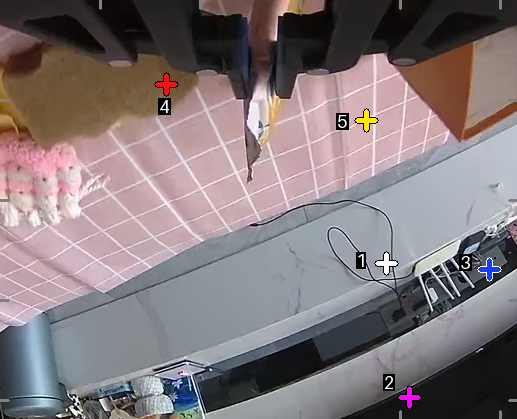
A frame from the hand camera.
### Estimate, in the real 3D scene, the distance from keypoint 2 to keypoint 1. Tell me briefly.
roughly 1.6ft

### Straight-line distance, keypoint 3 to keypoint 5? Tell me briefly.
Just about 4.5ft.

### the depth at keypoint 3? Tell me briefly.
4.7ft.

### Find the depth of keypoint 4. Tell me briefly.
About 0.8ft from the camera.

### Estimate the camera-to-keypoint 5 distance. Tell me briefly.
Its depth is about 1.3ft.

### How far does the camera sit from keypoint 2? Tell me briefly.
Around 3.9ft.

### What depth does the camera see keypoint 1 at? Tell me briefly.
Looks like 4.3ft.

